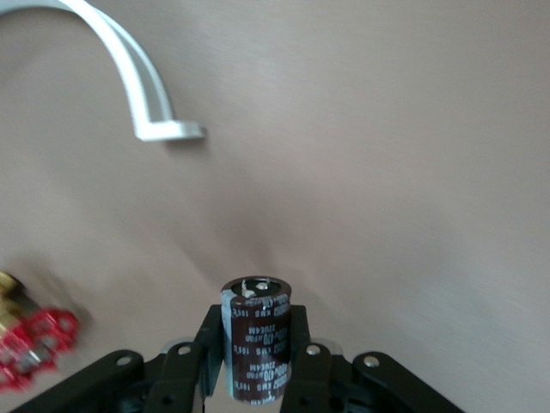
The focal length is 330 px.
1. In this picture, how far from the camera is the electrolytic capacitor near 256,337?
The electrolytic capacitor near 256,337 sits about 13.0cm away.
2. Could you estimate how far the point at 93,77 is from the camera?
18.7cm or so.
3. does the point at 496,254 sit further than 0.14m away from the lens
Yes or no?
yes
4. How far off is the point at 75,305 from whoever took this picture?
Close to 21.3cm.
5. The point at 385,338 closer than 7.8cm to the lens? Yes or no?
no
